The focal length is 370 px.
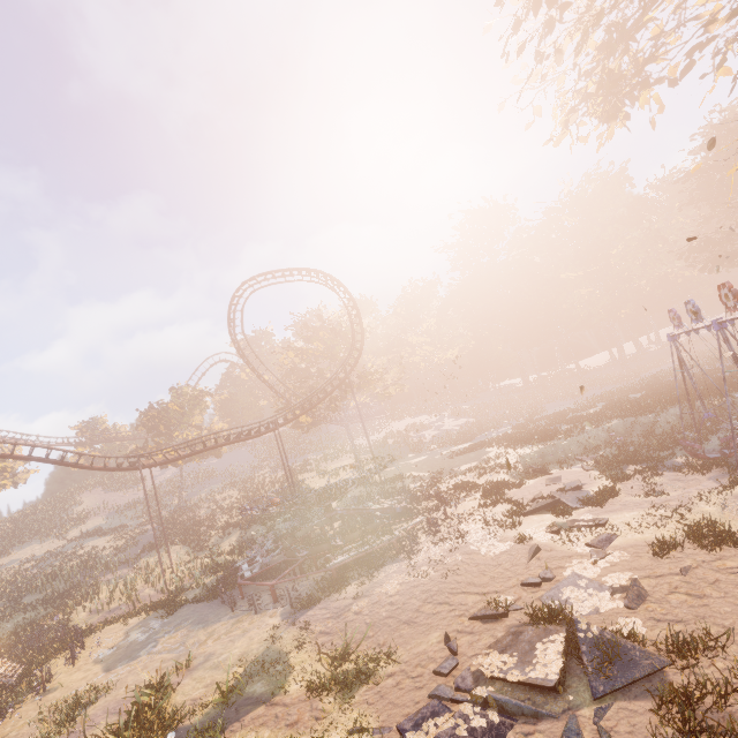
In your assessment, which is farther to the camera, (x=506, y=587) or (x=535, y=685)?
(x=506, y=587)

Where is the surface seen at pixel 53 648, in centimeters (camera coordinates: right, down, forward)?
(-1729, 1533, 2023)

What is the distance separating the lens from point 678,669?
7293mm

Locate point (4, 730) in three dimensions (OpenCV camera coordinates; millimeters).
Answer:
(-13190, 13065, 13336)

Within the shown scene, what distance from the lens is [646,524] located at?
44.2ft

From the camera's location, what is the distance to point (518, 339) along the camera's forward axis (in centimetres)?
7000

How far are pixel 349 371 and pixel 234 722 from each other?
27277mm

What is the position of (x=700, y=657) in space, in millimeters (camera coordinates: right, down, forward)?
(6682, 5822, 7438)

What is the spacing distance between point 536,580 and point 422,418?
5905cm

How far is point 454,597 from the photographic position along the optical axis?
41.0 feet

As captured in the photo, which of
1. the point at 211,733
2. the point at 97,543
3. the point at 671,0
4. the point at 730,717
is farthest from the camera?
the point at 97,543

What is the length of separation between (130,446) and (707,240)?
89.1 meters

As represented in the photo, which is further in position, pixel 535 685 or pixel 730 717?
pixel 535 685

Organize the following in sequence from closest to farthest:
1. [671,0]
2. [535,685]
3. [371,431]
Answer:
1. [535,685]
2. [671,0]
3. [371,431]

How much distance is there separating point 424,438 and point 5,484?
5203cm

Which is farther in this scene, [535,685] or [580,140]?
[580,140]

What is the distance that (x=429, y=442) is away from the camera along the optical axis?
171 feet

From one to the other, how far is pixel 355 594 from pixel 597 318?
68.7m

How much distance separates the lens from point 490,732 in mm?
7258

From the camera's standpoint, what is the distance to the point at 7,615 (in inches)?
1091

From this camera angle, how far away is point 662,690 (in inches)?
268

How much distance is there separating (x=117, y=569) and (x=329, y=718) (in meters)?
32.3

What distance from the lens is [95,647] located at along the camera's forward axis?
18.9 meters
